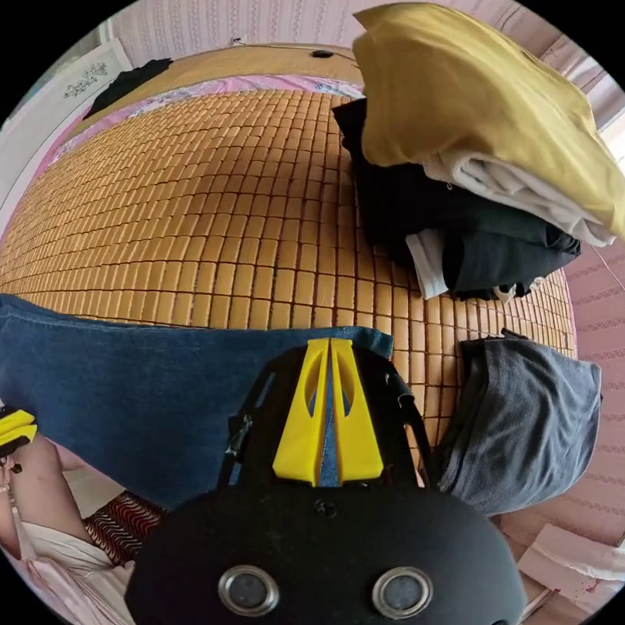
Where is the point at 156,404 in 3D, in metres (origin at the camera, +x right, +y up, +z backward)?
(-0.177, -0.096, -0.192)

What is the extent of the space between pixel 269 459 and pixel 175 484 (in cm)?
23.7

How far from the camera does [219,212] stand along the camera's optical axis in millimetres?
267

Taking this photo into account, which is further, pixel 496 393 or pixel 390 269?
pixel 390 269

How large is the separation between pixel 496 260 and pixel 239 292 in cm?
27.9

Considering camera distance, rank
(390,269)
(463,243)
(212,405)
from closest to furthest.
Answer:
1. (463,243)
2. (212,405)
3. (390,269)

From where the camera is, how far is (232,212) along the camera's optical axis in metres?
0.270

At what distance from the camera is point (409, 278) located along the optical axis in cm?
25.9

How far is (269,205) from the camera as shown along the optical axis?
27.9 cm

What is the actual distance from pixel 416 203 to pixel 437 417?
24.2 centimetres

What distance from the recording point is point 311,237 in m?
0.264

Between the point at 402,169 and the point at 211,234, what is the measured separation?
0.758ft

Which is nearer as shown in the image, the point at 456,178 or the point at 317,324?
the point at 456,178

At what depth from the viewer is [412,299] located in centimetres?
25.2

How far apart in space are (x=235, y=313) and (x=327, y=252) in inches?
5.09

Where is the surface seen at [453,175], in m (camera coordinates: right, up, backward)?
(0.094, 0.099, -0.113)

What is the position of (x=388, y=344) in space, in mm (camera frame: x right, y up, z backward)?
(85, -35, -229)

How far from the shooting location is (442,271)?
22.0 cm

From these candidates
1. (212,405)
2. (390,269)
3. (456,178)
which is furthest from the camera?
(390,269)

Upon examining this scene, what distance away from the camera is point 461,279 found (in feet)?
0.588

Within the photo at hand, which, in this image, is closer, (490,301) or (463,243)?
(463,243)

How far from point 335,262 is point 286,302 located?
0.076 m

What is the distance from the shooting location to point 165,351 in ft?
0.682
